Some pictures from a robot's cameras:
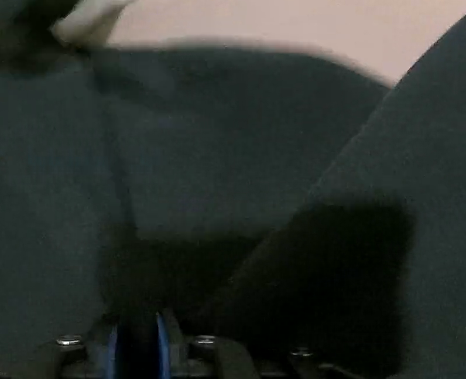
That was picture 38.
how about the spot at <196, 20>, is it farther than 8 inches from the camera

yes

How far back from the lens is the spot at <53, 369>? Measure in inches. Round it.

3

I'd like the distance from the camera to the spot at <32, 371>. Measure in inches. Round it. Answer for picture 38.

3

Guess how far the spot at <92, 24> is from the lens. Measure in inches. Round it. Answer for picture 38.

18

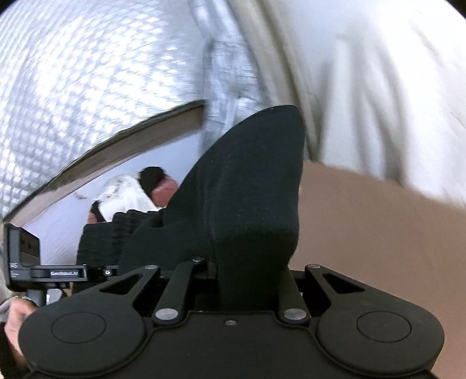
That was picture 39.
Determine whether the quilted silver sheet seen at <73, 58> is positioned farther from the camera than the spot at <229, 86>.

no

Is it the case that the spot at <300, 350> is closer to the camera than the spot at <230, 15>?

yes

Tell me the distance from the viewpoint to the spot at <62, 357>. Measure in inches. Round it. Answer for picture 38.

3

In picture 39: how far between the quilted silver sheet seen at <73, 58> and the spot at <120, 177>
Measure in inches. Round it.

25

